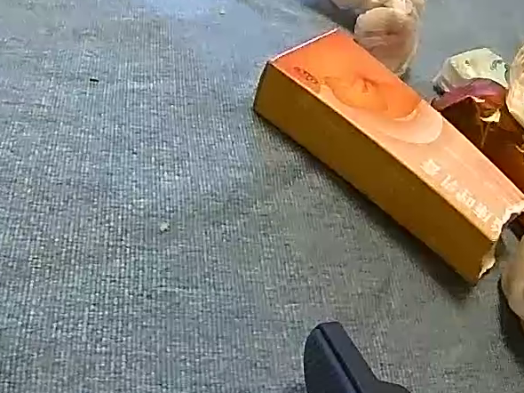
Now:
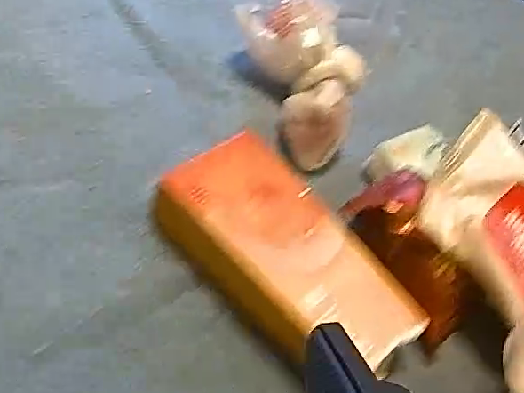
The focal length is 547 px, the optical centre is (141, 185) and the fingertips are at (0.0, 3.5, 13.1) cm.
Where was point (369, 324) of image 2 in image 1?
[483, 197]
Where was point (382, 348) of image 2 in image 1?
[499, 218]
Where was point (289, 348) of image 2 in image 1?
[415, 224]
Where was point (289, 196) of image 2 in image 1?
[388, 83]
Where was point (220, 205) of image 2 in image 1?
[327, 87]
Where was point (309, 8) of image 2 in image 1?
out of view
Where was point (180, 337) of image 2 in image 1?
[298, 219]
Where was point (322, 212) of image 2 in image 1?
[419, 99]
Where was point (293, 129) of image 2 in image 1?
[369, 41]
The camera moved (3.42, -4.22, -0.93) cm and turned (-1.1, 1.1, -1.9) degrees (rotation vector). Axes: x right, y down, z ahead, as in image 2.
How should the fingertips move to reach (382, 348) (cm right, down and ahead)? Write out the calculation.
Same point in image 1: (499, 218)
Lens distortion: too large to triangulate
Depth ~ 16.0 cm
Right of the camera ~ 7.8 cm
Down from the camera ~ 5.3 cm
Offset = (right, down, depth) - fingertips = (7.8, 5.3, 16.0) - (0.0, 3.5, 13.1) = (7.8, 1.8, 2.9) cm
Is that point where the fingertips would close? no
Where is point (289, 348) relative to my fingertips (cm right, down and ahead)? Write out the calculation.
Same point in image 1: (415, 224)
Lens distortion: noticeable, but triangulation still works here
Without the rotation = (415, 224) rotated by (1.1, -1.1, 1.9) degrees = (400, 222)
Parallax in y = 222 - 348 = -126 px
Pixels from centre = 222 - 185 = 37 px
Depth = (focal length * move down - pixels from centre * move ahead) / parallax = (547 * (-4.22) - 37 * (-0.93)) / (-126) = (-2308.34 - (-34.41)) / (-126) = -2273.93 / (-126) = 18.0 cm
Right of the camera ~ 5.2 cm
Down from the camera ~ 5.7 cm
Offset = (right, down, depth) - fingertips = (5.2, 5.7, 18.0) - (0.0, 3.5, 13.1) = (5.2, 2.2, 4.9) cm
Is that point where the fingertips would close? no
